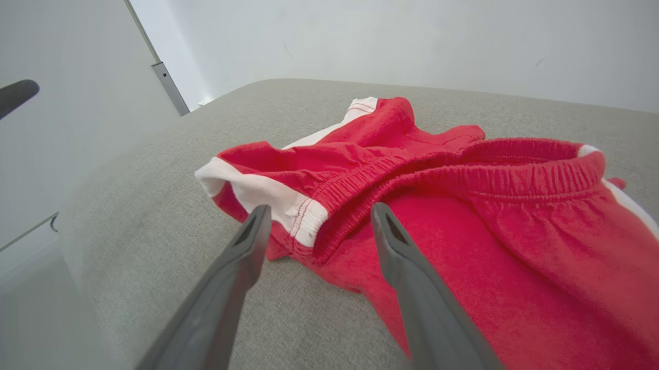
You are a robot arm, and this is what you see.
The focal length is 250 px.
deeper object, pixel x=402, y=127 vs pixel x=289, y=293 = Pixel x=402, y=127.
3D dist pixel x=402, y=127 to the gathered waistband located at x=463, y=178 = 105 mm.
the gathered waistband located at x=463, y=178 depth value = 150 mm.
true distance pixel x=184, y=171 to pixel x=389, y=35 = 486 mm.
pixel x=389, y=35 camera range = 524 mm.
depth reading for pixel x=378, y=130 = 218 mm.
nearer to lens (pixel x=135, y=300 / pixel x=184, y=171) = Pixel x=135, y=300.
